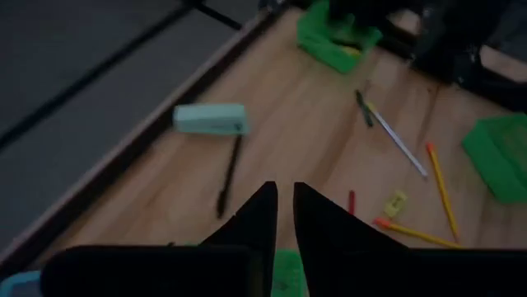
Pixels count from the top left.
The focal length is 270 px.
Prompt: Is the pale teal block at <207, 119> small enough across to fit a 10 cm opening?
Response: Yes.

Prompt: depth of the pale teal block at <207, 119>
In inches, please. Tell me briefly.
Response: Measured from the camera, the pale teal block at <207, 119> is 16.6 in away.

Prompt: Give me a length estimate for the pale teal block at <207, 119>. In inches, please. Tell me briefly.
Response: In real life, the pale teal block at <207, 119> is about 4.6 in long.

